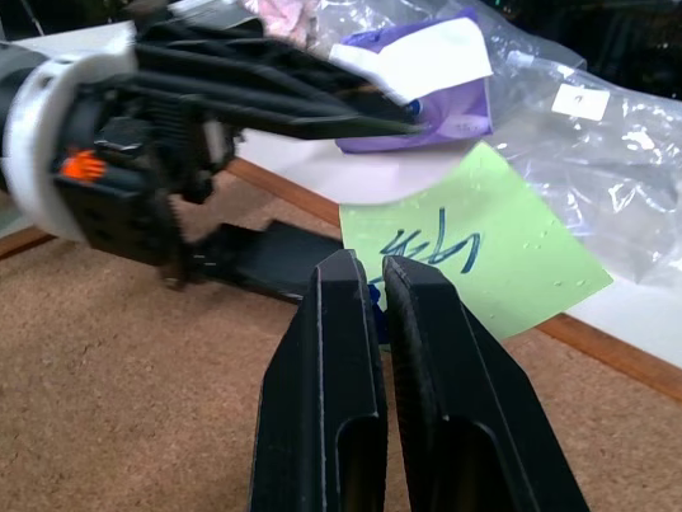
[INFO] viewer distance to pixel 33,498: 16 centimetres
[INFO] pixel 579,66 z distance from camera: 50 centimetres
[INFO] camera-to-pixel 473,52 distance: 32 centimetres
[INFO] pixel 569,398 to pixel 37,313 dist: 24 centimetres
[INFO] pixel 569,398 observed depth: 21 centimetres
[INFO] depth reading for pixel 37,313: 22 centimetres
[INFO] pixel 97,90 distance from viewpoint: 15 centimetres
